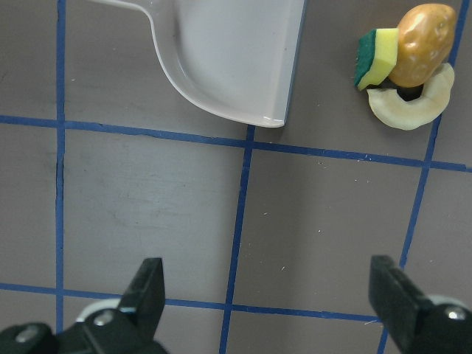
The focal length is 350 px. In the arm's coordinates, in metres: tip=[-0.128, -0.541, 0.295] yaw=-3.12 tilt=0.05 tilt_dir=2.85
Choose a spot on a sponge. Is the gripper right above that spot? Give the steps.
Sponge: at (377, 49)
Where the gripper would land: (244, 155)
Offset right in the picture ≈ 0.149 m
Offset up in the picture ≈ 0.123 m
Picture right, in the arm's axes = (cos(yaw), sin(yaw)) = (cos(-3.12), sin(-3.12)) = (-1.000, -0.022)
Picture up, in the arm's axes = (-sin(yaw), cos(yaw)) = (0.022, -1.000)
Move = offset right × picture right + offset up × picture up = 0.149 × (-1.000, -0.022) + 0.123 × (0.022, -1.000) = (-0.146, -0.126) m
New position = tip + move = (-0.128, -0.541) + (-0.146, -0.126) = (-0.274, -0.667) m
Length of the move = √((-0.146)² + (-0.126)²) = 0.193 m
Lined up (within 0.02 m)? 0.193 ≥ 0.02, so no
